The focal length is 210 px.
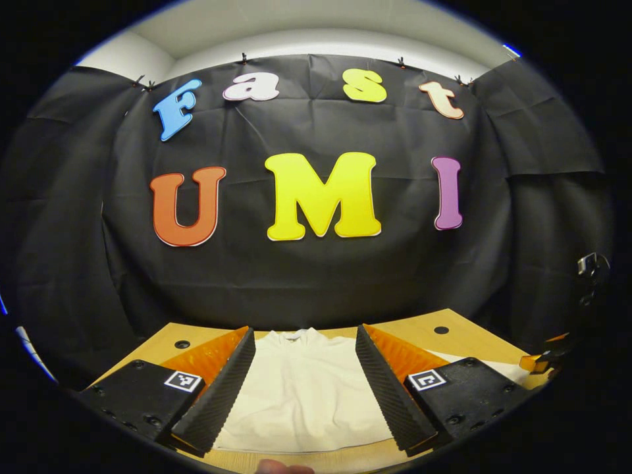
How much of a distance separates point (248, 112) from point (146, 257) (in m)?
0.70

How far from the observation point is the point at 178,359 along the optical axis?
7.6 centimetres

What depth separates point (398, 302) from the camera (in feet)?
2.16

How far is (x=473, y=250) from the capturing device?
0.67 meters

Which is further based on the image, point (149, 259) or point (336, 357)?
point (149, 259)

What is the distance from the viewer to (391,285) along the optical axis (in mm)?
644

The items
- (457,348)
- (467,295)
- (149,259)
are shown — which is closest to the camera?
(457,348)

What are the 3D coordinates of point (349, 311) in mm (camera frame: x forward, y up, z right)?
(643, -277, 110)

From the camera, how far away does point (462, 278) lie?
2.239 feet

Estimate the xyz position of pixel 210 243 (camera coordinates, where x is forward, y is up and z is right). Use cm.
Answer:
(60.3, -2.3, -33.0)

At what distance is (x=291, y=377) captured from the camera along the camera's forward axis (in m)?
0.35

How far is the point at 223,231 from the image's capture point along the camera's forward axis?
0.60 m

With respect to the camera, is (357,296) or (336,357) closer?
(336,357)

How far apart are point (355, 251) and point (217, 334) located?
0.54m

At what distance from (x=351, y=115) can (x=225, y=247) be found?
65.3 centimetres

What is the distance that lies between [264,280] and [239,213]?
0.24 m

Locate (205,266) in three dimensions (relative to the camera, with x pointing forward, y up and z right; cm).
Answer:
(60.4, -10.6, -35.6)

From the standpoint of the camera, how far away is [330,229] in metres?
0.60

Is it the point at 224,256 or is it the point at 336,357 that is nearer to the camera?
the point at 336,357

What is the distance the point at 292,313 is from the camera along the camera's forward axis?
0.62 m

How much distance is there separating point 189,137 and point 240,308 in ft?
2.36

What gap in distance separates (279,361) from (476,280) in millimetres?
827

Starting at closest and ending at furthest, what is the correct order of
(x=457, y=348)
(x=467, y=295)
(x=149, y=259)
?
(x=457, y=348)
(x=149, y=259)
(x=467, y=295)
